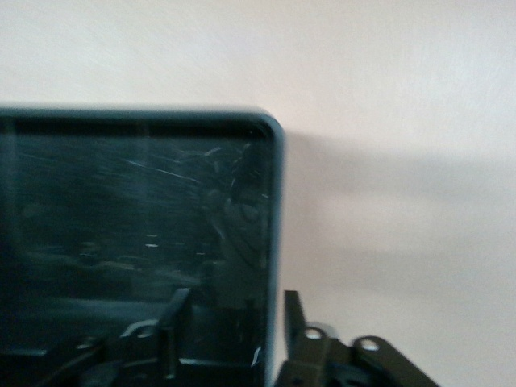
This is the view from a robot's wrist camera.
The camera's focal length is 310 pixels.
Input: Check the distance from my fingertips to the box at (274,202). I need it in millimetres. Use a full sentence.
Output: Distance from the claw tips to the box at (274,202) is estimated at 94 millimetres.
